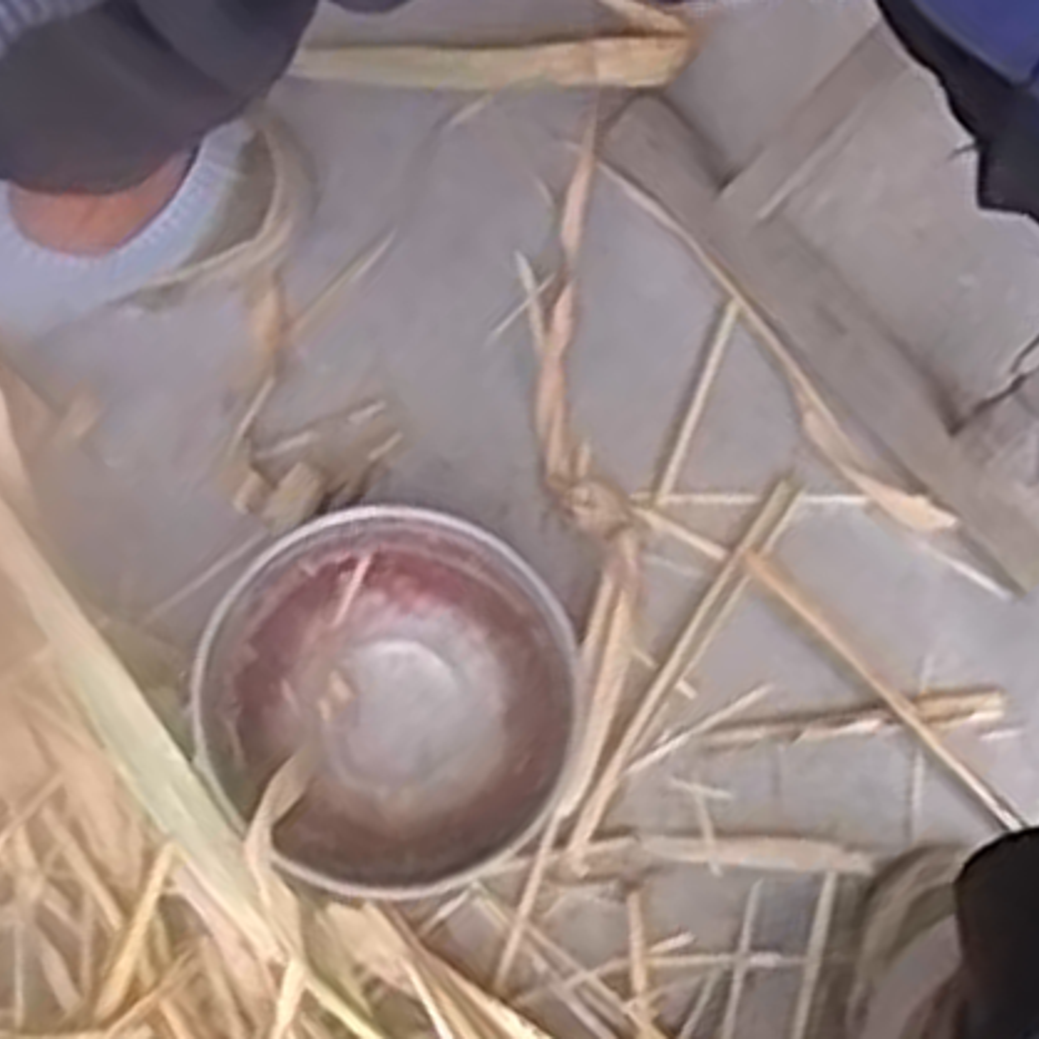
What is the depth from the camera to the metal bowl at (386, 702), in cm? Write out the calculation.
Opposite edges: (386, 504), (386, 901)
Actual span parallel to the image plane ≈ 17.3 cm
Span in pixels = 901 − 504 = 397 px
Focal length ≈ 1790 px
Depth = focal length × actual span / span in pixels = 1790 × 17.3 / 397 = 78.0 cm
